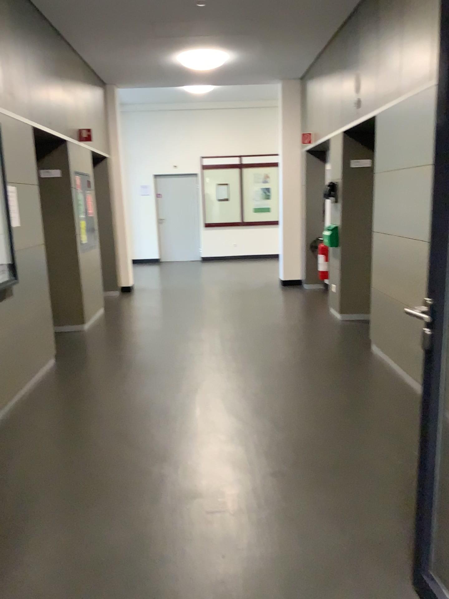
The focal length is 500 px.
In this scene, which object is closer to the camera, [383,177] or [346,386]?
[346,386]

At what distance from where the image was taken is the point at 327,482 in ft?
8.27

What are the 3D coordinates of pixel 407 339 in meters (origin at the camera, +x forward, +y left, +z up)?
(3.81, -1.39, -0.32)

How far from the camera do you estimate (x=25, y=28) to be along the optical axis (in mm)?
3936

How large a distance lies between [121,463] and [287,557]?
3.68 ft

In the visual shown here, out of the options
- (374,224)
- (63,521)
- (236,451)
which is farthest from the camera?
(374,224)

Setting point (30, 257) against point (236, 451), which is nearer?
point (236, 451)

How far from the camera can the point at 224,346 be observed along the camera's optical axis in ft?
16.0

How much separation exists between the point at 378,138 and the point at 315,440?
2.57 meters

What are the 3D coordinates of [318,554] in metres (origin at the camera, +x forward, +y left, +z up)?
(2.01, -0.37, -1.04)

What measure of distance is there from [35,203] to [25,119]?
2.39 feet

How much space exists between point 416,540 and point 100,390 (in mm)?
2628

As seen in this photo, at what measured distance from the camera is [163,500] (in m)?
2.40

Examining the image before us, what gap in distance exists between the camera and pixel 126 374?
13.7 ft

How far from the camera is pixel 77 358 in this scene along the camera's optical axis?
4.61 meters

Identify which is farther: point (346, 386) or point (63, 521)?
point (346, 386)

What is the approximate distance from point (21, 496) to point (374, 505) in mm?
1722

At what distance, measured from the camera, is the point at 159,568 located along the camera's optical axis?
1962 millimetres

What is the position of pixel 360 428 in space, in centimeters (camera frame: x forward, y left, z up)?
(309, -83, -81)

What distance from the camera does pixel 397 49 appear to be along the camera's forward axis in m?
3.69

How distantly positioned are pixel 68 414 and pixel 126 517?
1311 millimetres

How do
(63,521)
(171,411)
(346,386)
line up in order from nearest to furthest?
1. (63,521)
2. (171,411)
3. (346,386)

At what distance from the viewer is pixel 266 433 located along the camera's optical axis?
10.1 feet
